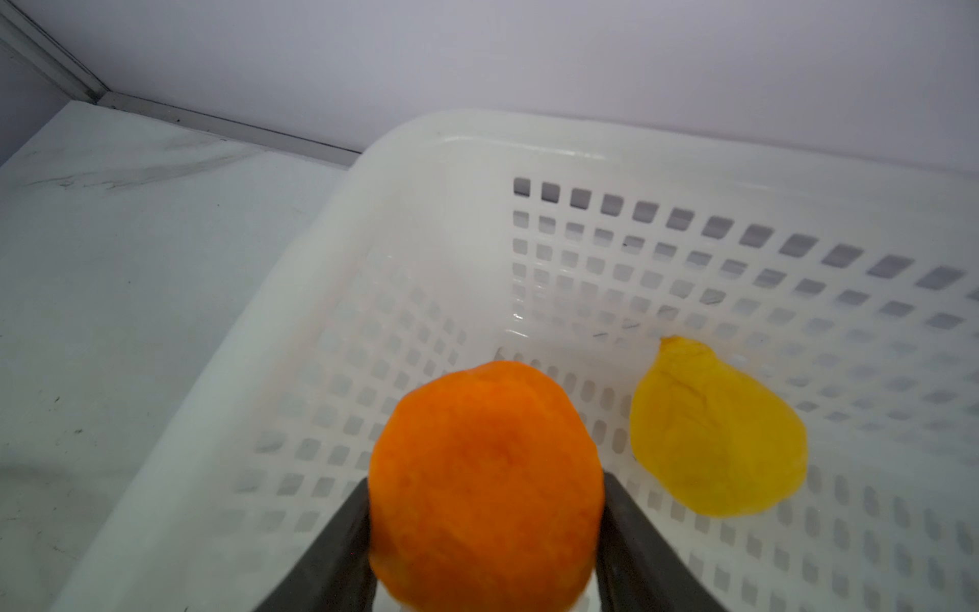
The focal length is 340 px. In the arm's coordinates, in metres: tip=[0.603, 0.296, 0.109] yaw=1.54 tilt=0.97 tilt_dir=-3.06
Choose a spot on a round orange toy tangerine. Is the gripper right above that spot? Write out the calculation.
Round orange toy tangerine: pixel (487, 489)
Spot straight below the gripper: (479, 492)
Gap right in the image ≈ 0.006 m
Gap up in the image ≈ 0.000 m
Image right, in the arm's axes = (cos(yaw), sin(yaw)) = (cos(1.54), sin(1.54)) = (0.031, 1.000)
Image up, in the arm's axes = (-sin(yaw), cos(yaw)) = (-1.000, 0.031)
Move = gap right × image right + gap up × image up = 0.006 × (0.031, 1.000) + 0.000 × (-1.000, 0.031) = (0.000, 0.006) m
New position = tip + move = (0.603, 0.296) + (0.000, 0.006) = (0.603, 0.302) m
Distance to move = √(0.000² + 0.006²) = 0.006 m
Lined up (within 0.02 m)? 0.006 < 0.02, so yes
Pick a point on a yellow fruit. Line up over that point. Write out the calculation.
Yellow fruit: pixel (719, 438)
Spot straight below the gripper: (479, 492)
Gap right in the image ≈ 0.078 m
Gap up in the image ≈ 0.014 m
Image right, in the arm's axes = (cos(yaw), sin(yaw)) = (cos(1.54), sin(1.54)) = (0.031, 1.000)
Image up, in the arm's axes = (-sin(yaw), cos(yaw)) = (-1.000, 0.031)
Move = gap right × image right + gap up × image up = 0.078 × (0.031, 1.000) + 0.014 × (-1.000, 0.031) = (-0.012, 0.078) m
New position = tip + move = (0.603, 0.296) + (-0.012, 0.078) = (0.591, 0.374) m
Distance to move = √((-0.012)² + 0.078²) = 0.079 m
Lined up before moving (within 0.02 m)? 0.079 ≥ 0.02, so no
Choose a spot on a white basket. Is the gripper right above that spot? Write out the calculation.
White basket: pixel (538, 240)
Spot straight below the gripper: (479, 492)
Gap right in the image ≈ 0.023 m
Gap up in the image ≈ 0.085 m
Image right, in the arm's axes = (cos(yaw), sin(yaw)) = (cos(1.54), sin(1.54)) = (0.031, 1.000)
Image up, in the arm's axes = (-sin(yaw), cos(yaw)) = (-1.000, 0.031)
Move = gap right × image right + gap up × image up = 0.023 × (0.031, 1.000) + 0.085 × (-1.000, 0.031) = (-0.084, 0.026) m
New position = tip + move = (0.603, 0.296) + (-0.084, 0.026) = (0.519, 0.322) m
Distance to move = √((-0.084)² + 0.026²) = 0.088 m
Lined up (within 0.02 m)? 0.088 ≥ 0.02, so no
